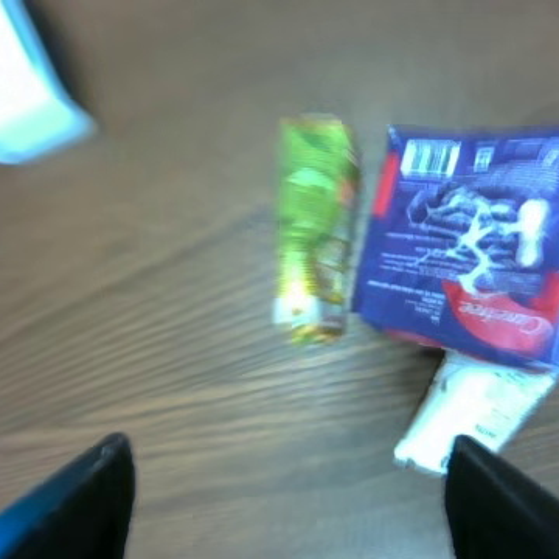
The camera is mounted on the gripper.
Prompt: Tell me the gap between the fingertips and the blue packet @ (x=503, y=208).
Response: Around 194 millimeters

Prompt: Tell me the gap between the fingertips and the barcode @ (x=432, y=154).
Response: Around 223 millimeters

